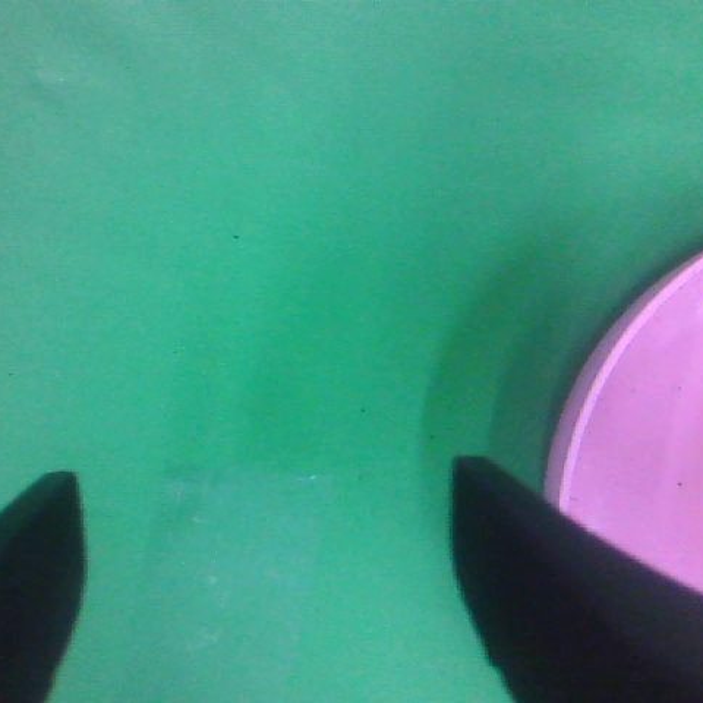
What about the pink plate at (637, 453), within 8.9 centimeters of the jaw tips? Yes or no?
No.
